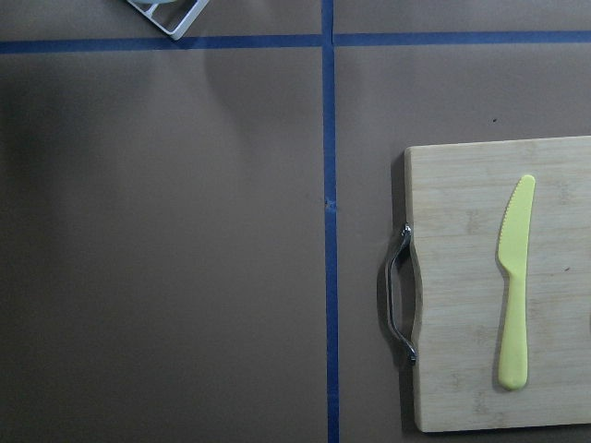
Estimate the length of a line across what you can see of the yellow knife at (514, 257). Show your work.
Actual span ≈ 16.4 cm
Edge pixels: (509, 389), (517, 184)
Span in pixels = √((517 - 509)² + (389 - 184)²) = 205 px
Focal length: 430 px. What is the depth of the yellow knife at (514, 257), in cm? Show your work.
Distance from the camera = focal length · actual span / span in pixels = 430 · 16.4 / 205 = 34.4 cm
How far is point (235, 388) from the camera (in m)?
0.356
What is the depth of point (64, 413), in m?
0.354
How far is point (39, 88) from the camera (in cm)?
34.2
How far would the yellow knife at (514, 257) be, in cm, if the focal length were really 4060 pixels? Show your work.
Distance from the camera = focal length · actual span / span in pixels = 4060 · 16.4 / 205 = 324.8 cm
